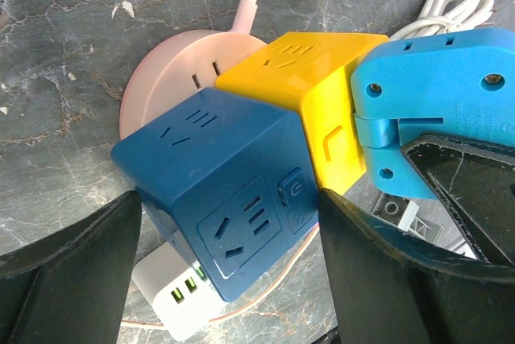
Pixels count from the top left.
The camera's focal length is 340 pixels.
Prompt: Which side of the plug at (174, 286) would you tap to send it toward the middle of the picture, left or right?
Response: left

Prompt: Sweeping the plug closer to the yellow cube socket at (295, 74): fingers go on which side of the plug, left or right, in the camera view?
Response: left

Prompt: If you numbered the yellow cube socket at (295, 74) and the blue cube socket at (214, 163) from right to left, which would get number 1: the blue cube socket at (214, 163) or the yellow cube socket at (295, 74)?
Response: the yellow cube socket

